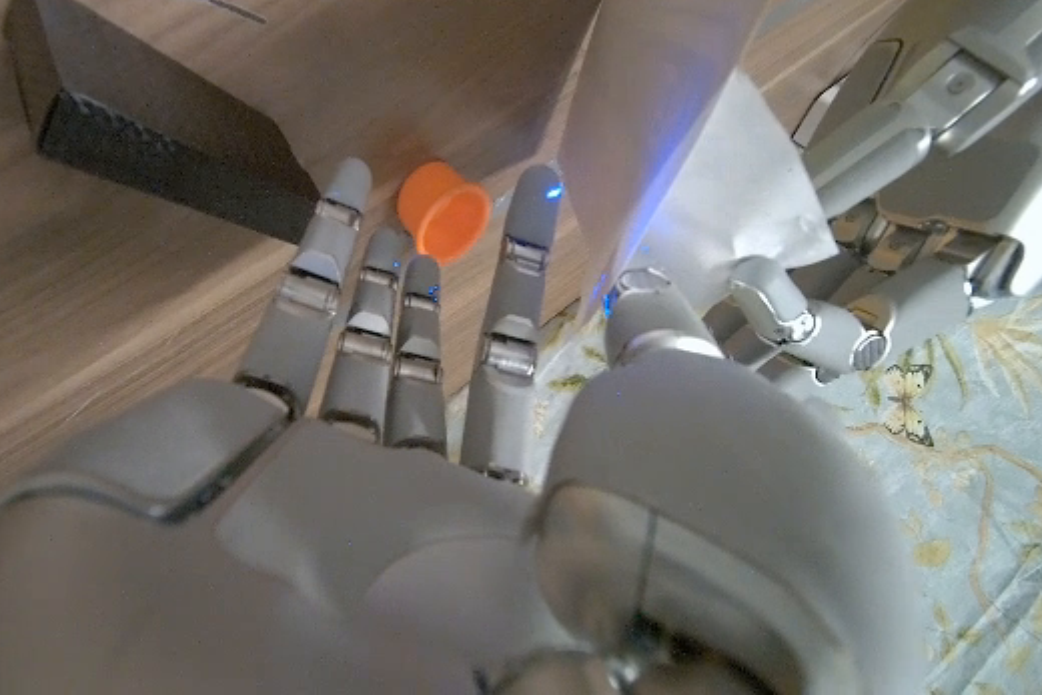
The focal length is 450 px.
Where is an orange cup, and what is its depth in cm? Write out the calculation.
Position in the image: (441, 203)
Endpoints: (401, 186), (478, 238)
Apparent span = sqrt((478 - 401)^2 + (238 - 186)^2) = 93 px
Actual span: about 6.1 cm
Distance = focal length * actual span / apparent span = 450 * 6.1 / 93 = 29.5 cm
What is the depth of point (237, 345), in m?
0.303
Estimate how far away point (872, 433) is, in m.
0.472
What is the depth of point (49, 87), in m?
0.121
